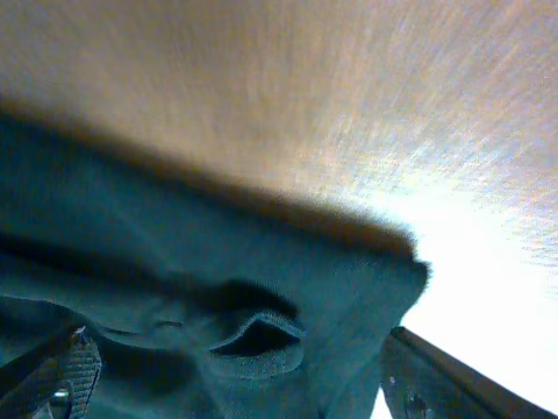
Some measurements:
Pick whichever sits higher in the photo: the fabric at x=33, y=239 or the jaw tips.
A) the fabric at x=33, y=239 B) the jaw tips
A
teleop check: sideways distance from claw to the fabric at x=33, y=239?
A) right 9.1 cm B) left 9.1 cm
B
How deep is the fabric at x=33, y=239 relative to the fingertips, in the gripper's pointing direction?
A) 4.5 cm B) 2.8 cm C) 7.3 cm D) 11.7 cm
C
